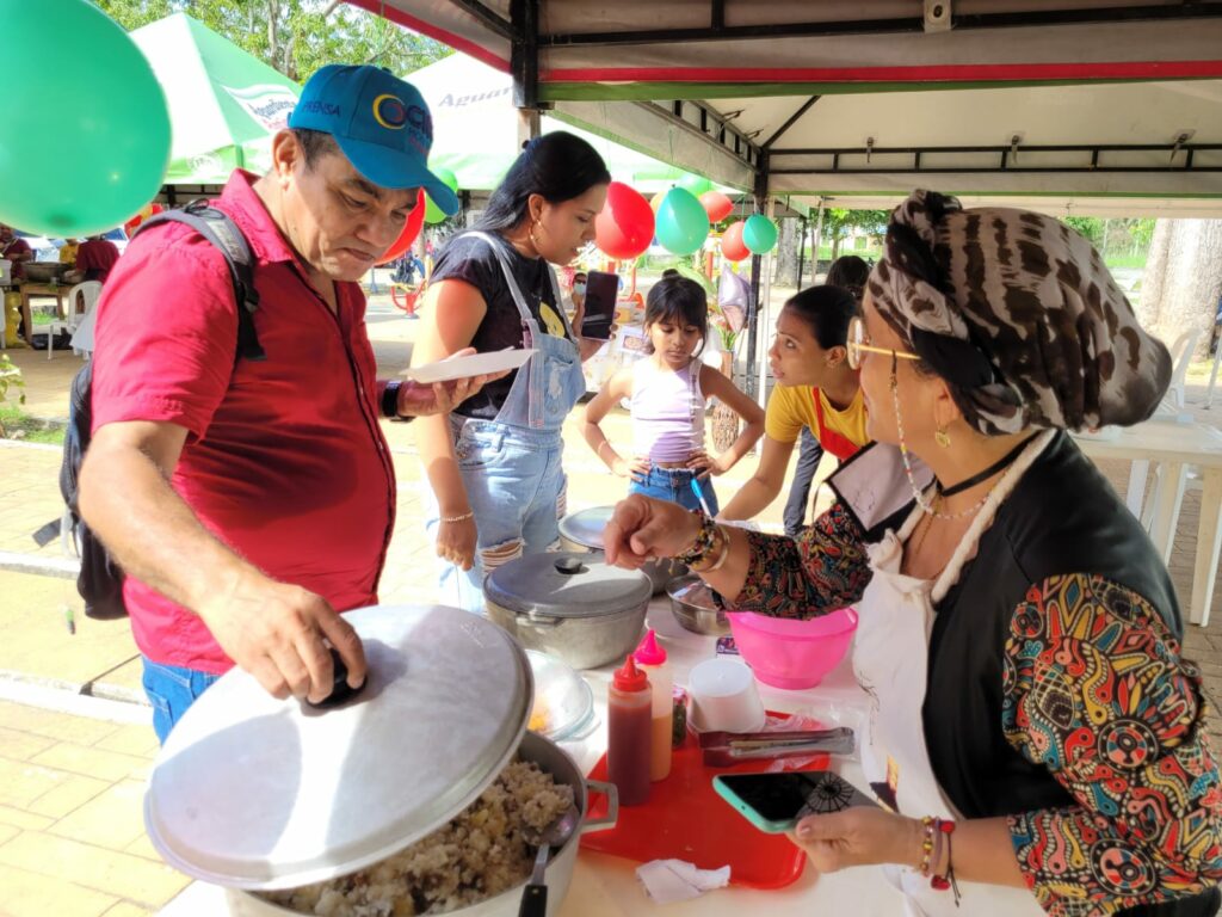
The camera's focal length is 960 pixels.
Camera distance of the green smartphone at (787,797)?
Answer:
Around 36.0 inches.
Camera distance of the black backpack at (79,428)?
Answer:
Around 42.6 inches.
